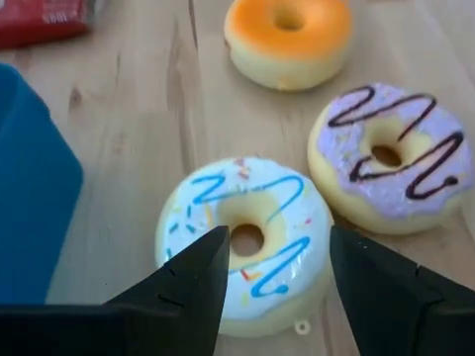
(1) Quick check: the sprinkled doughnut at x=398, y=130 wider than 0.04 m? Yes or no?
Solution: Yes
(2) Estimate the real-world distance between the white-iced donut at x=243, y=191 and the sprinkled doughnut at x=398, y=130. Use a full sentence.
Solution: The white-iced donut at x=243, y=191 and the sprinkled doughnut at x=398, y=130 sit about 0.085 m from each other.
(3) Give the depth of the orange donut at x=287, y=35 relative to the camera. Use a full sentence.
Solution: The orange donut at x=287, y=35 appears at a camera distance of 0.190 m.
